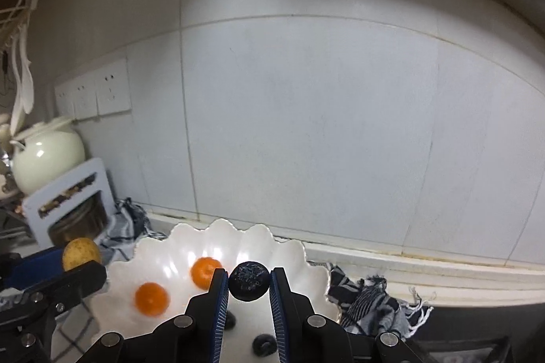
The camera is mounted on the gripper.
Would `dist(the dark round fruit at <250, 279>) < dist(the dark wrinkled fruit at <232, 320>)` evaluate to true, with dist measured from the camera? yes
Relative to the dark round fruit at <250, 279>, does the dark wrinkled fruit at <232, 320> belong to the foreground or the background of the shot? the background
